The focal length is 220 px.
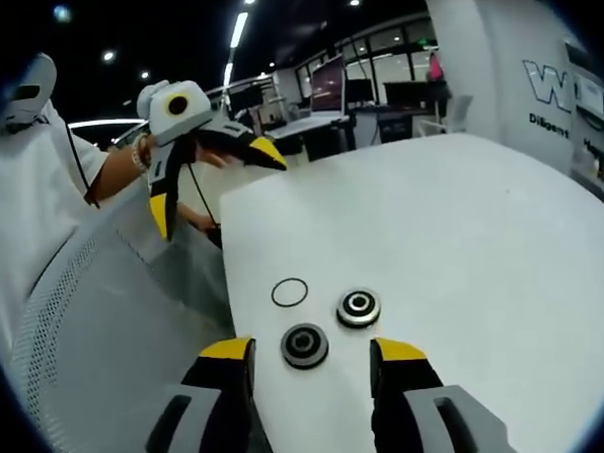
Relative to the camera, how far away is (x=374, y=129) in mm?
1877

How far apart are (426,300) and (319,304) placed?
0.380ft

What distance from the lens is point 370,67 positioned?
2999 millimetres

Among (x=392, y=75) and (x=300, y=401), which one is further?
(x=392, y=75)

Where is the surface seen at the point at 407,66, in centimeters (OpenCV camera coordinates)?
(159.2, -251.8, 233.0)

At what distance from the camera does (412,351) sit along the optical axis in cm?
7.7

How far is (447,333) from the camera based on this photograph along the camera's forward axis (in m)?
0.150

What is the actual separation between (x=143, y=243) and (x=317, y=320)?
0.766 feet

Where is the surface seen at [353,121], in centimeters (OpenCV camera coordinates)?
(19.4, -41.1, 74.4)

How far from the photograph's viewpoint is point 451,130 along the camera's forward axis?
147.2 cm

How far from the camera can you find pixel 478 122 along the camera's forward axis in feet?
4.090

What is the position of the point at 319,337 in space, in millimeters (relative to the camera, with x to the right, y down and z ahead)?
(15, 97, 168)

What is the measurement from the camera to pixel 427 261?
231mm

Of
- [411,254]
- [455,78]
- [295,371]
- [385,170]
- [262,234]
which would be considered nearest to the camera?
[295,371]

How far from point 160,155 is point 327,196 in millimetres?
315

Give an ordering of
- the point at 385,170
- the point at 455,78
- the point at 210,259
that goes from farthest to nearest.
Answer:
the point at 455,78, the point at 385,170, the point at 210,259

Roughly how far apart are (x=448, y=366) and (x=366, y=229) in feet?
0.734

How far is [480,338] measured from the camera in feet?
0.424

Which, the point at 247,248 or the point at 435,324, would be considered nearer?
the point at 435,324

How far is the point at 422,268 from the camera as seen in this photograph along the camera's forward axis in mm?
225

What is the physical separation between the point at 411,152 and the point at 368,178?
26.2cm

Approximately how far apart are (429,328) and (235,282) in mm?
240
